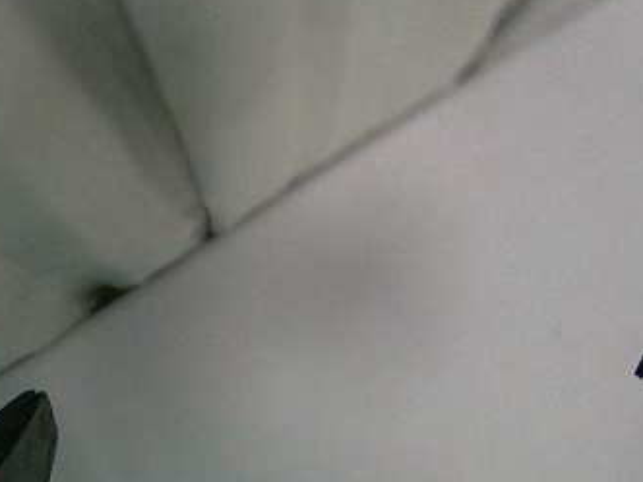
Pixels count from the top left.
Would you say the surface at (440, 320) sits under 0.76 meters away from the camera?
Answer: Yes
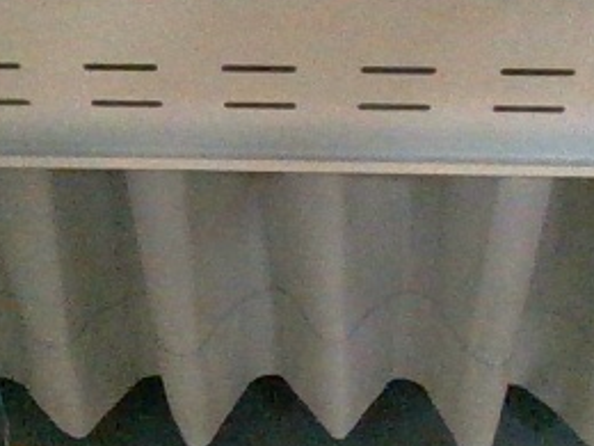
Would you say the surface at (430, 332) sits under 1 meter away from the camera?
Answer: Yes
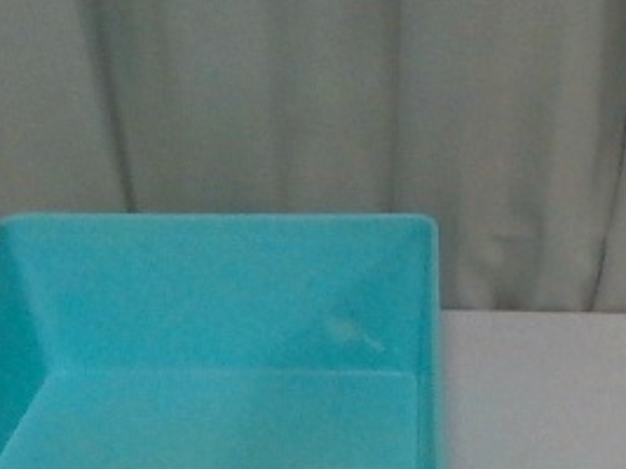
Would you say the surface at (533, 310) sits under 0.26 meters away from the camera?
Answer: No
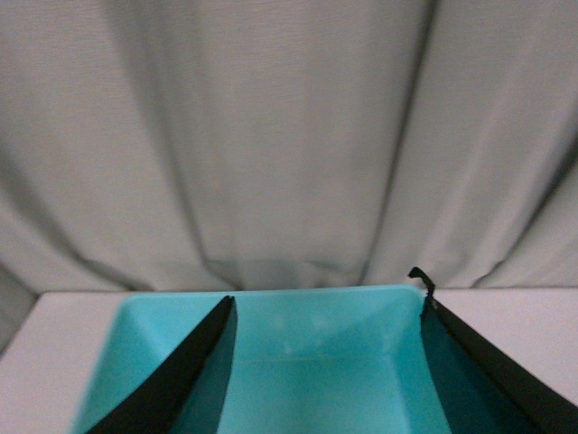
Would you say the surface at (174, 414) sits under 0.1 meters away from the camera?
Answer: Yes
